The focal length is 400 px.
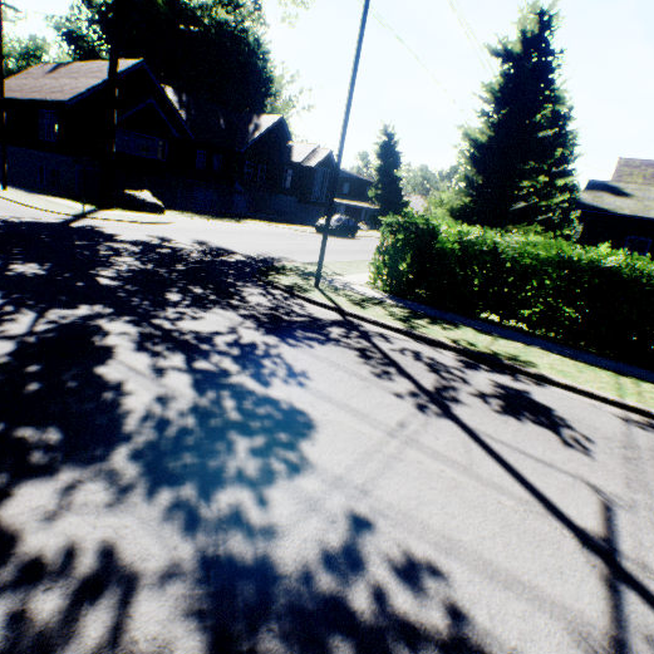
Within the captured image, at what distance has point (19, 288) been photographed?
718cm

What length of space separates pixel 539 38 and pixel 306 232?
19.1 meters

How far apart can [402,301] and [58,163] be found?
94.3 ft

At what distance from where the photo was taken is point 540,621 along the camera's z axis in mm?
2834

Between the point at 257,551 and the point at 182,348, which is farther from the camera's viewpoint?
the point at 182,348

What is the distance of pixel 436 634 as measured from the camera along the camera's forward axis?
2.60m

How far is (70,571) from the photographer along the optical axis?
250 cm

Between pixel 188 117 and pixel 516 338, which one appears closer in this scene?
pixel 516 338

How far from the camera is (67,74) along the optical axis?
30665 mm

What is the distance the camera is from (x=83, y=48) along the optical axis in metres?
50.2

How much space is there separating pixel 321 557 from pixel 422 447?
203 cm

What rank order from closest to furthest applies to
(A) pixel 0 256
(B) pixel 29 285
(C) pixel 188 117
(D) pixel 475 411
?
(D) pixel 475 411, (B) pixel 29 285, (A) pixel 0 256, (C) pixel 188 117

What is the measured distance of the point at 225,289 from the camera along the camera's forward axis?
9.75 meters

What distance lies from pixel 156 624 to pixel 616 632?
3016mm

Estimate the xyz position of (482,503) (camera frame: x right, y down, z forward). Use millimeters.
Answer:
(1458, 1656, 3900)

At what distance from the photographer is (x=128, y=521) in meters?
2.93

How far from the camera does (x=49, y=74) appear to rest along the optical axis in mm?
32117

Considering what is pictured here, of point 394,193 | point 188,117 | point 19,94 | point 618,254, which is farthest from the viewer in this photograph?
point 394,193

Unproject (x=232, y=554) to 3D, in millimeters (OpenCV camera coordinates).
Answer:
(-659, 1572, 2846)

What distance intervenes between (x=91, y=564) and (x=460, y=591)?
2.48 m

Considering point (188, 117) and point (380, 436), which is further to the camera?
point (188, 117)

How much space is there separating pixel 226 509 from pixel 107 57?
69751mm

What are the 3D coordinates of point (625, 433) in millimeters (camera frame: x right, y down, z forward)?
(4370, 1549, 6089)
